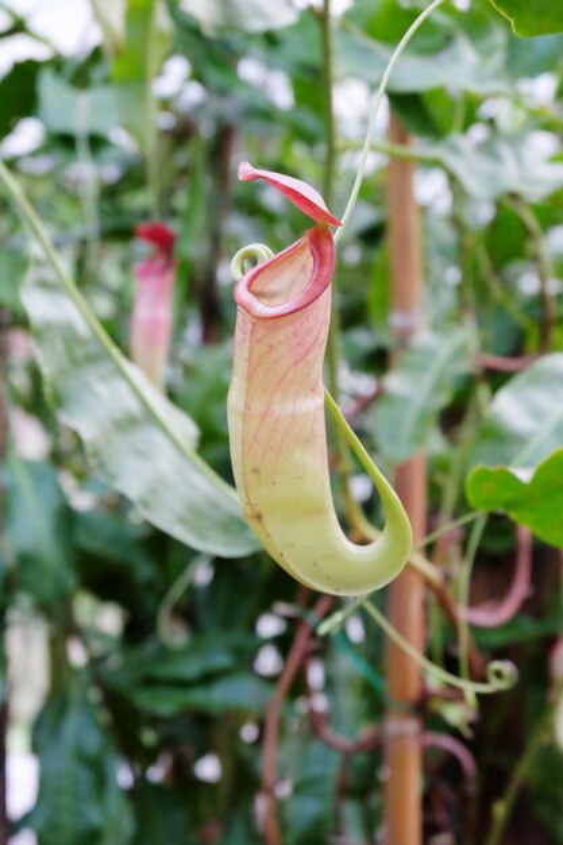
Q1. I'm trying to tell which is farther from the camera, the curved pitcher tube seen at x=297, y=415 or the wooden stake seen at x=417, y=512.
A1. wooden stake

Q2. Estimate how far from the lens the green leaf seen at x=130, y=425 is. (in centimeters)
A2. 59.4

